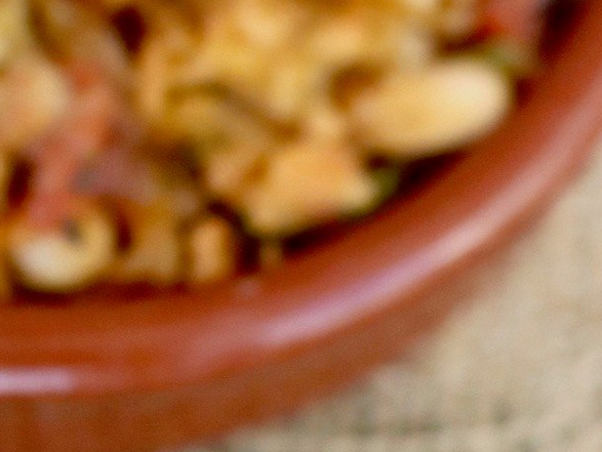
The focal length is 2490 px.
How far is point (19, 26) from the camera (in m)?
0.26
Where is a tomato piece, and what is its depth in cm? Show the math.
Location: (70, 148)
Edges: (35, 229), (103, 73)
Span in pixels = √((103 − 35)² + (229 − 73)²) = 170 px
Physical span ≈ 1.8 cm
Depth = focal length × physical span ÷ span in pixels = 2490 × 1.8 ÷ 170 = 26.4 cm
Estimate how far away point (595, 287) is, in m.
0.30
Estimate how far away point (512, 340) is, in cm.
29.3
